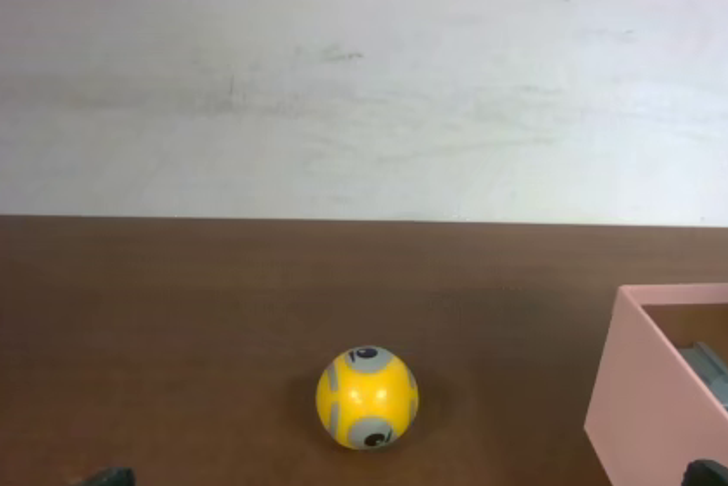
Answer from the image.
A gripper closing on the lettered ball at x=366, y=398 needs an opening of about 5.7 centimetres.
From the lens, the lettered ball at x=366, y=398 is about 30.5 centimetres away.
